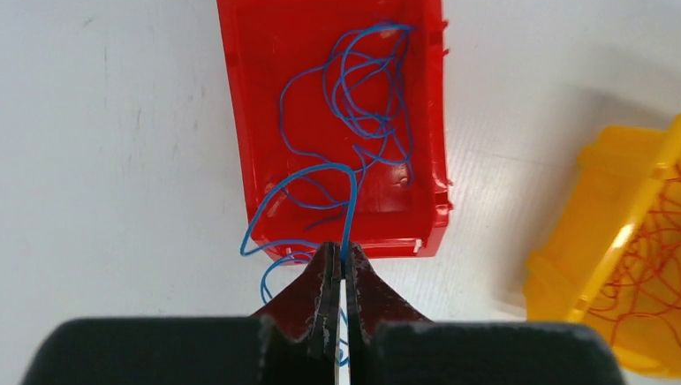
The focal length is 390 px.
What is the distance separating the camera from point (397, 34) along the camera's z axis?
0.267 m

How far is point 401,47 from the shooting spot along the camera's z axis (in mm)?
267

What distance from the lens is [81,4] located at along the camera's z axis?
0.964 ft

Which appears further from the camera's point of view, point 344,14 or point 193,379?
point 344,14

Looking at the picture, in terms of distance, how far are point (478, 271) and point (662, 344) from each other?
0.141m

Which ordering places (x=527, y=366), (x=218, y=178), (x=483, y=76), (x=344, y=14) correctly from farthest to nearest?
(x=218, y=178) → (x=483, y=76) → (x=344, y=14) → (x=527, y=366)

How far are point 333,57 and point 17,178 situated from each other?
29.1cm

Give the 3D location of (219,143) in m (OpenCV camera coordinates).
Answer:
(-0.097, -0.039, 0.307)

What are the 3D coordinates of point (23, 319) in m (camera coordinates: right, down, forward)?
(-0.303, 0.121, 0.359)

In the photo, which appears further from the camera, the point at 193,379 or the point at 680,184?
the point at 680,184

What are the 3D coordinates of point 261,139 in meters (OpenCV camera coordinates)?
(-0.051, -0.034, 0.246)

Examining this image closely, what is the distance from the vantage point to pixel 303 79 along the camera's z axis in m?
0.278

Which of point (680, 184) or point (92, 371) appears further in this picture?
point (680, 184)

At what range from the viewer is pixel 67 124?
1.033ft

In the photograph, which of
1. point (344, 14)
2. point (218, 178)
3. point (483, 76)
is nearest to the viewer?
point (344, 14)

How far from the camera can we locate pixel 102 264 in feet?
1.134

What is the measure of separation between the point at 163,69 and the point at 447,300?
29.9 cm

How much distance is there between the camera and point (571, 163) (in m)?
0.289

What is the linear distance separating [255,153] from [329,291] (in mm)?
155

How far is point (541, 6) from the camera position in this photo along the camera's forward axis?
0.268 metres

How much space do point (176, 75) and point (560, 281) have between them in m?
0.318

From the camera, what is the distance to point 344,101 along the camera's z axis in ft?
0.916

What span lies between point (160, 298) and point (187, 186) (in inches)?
4.50
